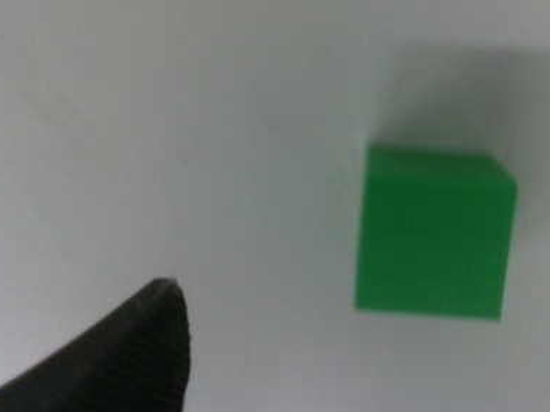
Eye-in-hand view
fingertips to the green cube at (436, 232) under 36mm? Answer yes or no.
Answer:
no
